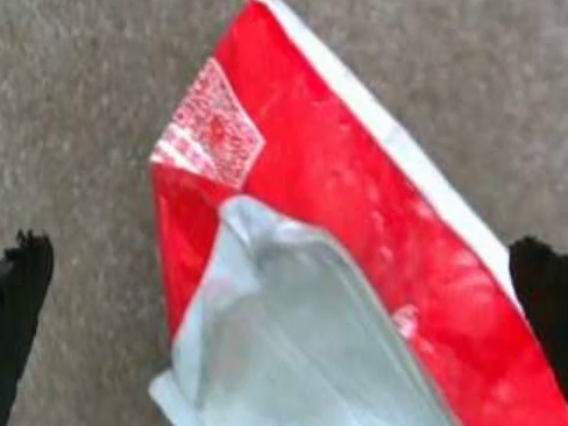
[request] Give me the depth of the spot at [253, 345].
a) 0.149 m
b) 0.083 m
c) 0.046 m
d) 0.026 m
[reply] a) 0.149 m
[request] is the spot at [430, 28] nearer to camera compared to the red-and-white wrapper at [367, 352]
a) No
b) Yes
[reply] a) No
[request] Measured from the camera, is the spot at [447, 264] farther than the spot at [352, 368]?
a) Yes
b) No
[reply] a) Yes
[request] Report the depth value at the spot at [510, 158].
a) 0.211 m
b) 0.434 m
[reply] a) 0.211 m
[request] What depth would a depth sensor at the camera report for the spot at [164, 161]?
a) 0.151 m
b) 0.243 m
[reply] a) 0.151 m
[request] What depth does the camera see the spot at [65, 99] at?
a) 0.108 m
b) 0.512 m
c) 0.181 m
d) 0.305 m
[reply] c) 0.181 m
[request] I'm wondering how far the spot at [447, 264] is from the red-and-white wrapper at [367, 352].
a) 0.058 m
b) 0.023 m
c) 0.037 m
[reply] a) 0.058 m
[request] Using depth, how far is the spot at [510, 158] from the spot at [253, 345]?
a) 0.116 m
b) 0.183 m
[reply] a) 0.116 m
